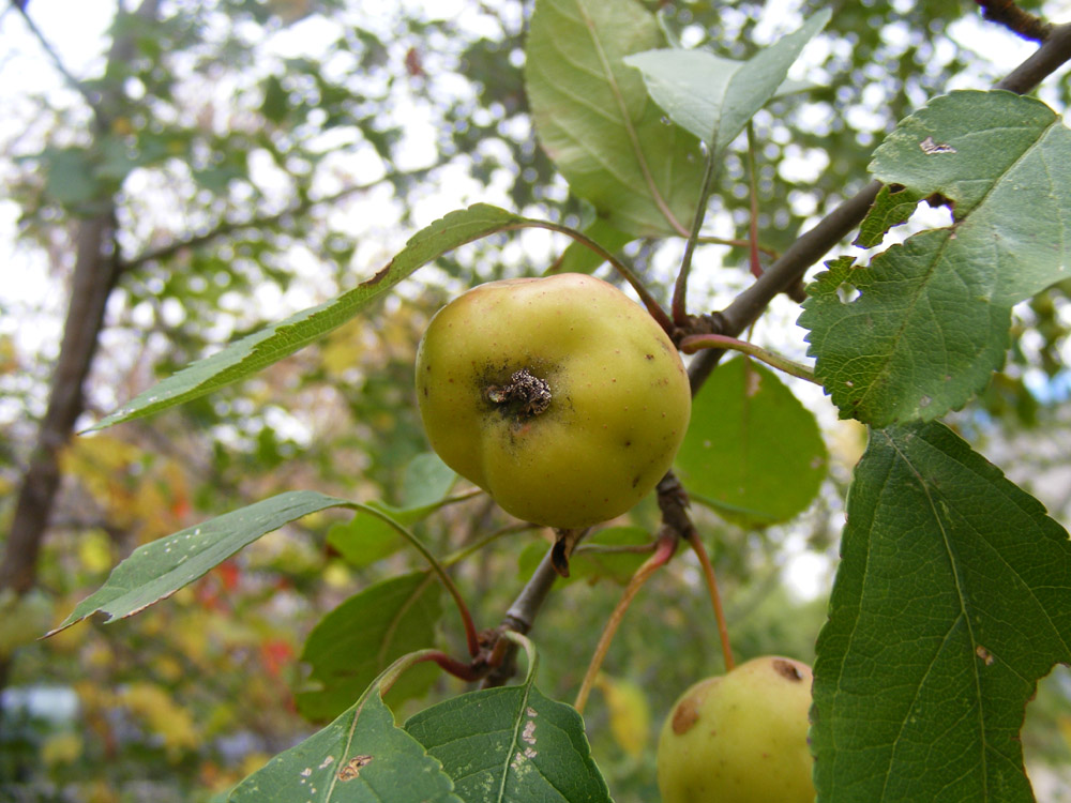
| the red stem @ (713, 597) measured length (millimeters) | 29 |
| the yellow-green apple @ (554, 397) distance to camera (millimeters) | 172 |
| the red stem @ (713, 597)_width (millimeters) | 2 |
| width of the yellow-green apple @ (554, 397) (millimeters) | 43 |
